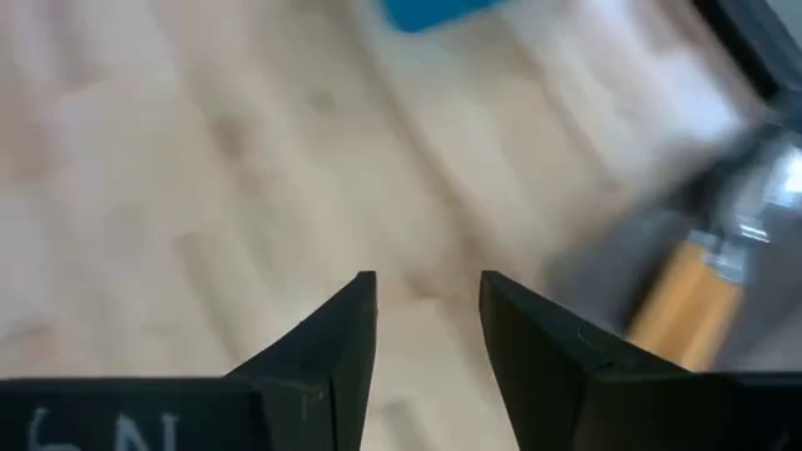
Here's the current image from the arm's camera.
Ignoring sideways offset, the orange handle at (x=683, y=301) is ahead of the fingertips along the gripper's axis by 110 millimetres.
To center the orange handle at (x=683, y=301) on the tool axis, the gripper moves 156 millimetres right and 71 millimetres down.
